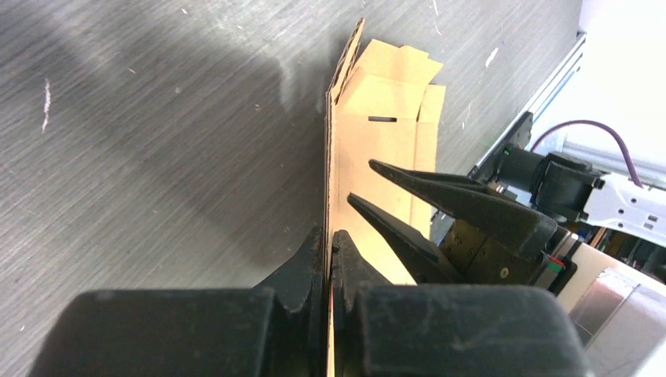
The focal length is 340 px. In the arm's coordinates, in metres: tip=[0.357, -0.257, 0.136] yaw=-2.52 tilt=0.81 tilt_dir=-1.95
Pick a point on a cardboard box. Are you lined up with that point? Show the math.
Cardboard box: at (385, 101)
Going straight down, the gripper lands at: (212, 158)
Offset right in the image ~ 0.161 m
Offset up in the image ~ 0.016 m
Image right, in the arm's axes = (cos(yaw), sin(yaw)) = (cos(-2.52), sin(-2.52)) = (-0.813, -0.582)
Image up, in the arm's axes = (-sin(yaw), cos(yaw)) = (0.582, -0.813)
Move = offset right * image right + offset up * image up = 0.161 * (-0.813, -0.582) + 0.016 * (0.582, -0.813) = (-0.122, -0.107) m
Target = tip + move = (0.357, -0.257) + (-0.122, -0.107) = (0.235, -0.364) m
Length of the move = sqrt((-0.122)**2 + (-0.107)**2) = 0.162 m
Lined up (within 0.02 m)? 0.162 >= 0.02, so no
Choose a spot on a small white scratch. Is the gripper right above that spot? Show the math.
Small white scratch: at (47, 86)
Going straight down, the gripper lands at: (212, 158)
Offset right in the image ~ -0.073 m
Offset up in the image ~ 0.056 m
Image right, in the arm's axes = (cos(yaw), sin(yaw)) = (cos(-2.52), sin(-2.52)) = (-0.813, -0.582)
Image up, in the arm's axes = (-sin(yaw), cos(yaw)) = (0.582, -0.813)
Move = offset right * image right + offset up * image up = -0.073 * (-0.813, -0.582) + 0.056 * (0.582, -0.813) = (0.092, -0.003) m
Target = tip + move = (0.357, -0.257) + (0.092, -0.003) = (0.449, -0.260) m
Length of the move = sqrt(0.092**2 + (-0.003)**2) = 0.092 m
Lined up (within 0.02 m)? 0.092 >= 0.02, so no
